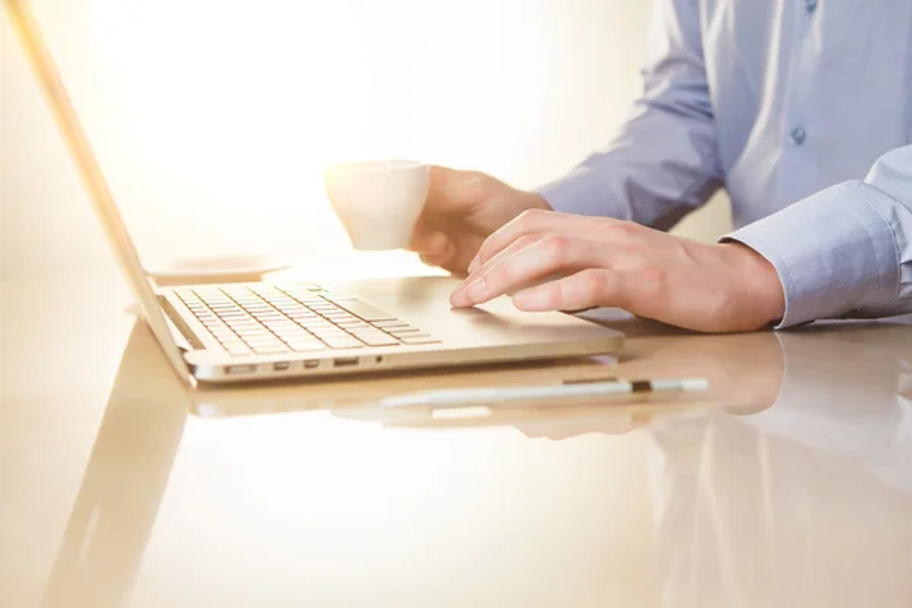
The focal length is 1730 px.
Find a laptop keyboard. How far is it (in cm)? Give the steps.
Position in the image: (294, 321)
Opposite edges: (178, 297), (437, 339)
Span in the image = √((437 − 178)² + (339 − 297)²) = 262 px
True span ≈ 13.0 cm
Depth = focal length × true span / span in the image = 1730 × 13.0 / 262 = 85.8 cm
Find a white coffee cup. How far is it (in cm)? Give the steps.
Position in the image: (379, 201)
Opposite edges: (330, 199), (424, 201)
Span in the image = √((424 − 330)² + (201 − 199)²) = 94 px
True span ≈ 5.5 cm
Depth = focal length × true span / span in the image = 1730 × 5.5 / 94 = 101.2 cm
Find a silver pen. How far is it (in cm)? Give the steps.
Position in the image: (544, 391)
Opposite edges: (380, 403), (709, 382)
Span in the image = √((709 − 380)² + (403 − 382)²) = 330 px
True span ≈ 14.1 cm
Depth = focal length × true span / span in the image = 1730 × 14.1 / 330 = 73.9 cm
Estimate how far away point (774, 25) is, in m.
1.208
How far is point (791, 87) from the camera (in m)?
1.189
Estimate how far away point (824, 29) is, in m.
1.146
